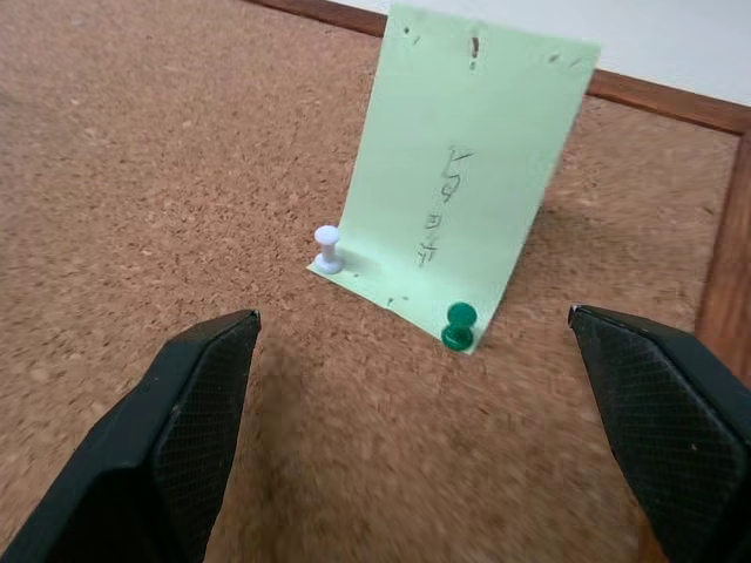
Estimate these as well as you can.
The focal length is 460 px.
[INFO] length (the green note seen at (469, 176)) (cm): 7.3
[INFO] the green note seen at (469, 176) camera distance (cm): 11.6
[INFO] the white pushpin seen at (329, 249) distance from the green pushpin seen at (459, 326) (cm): 4.0
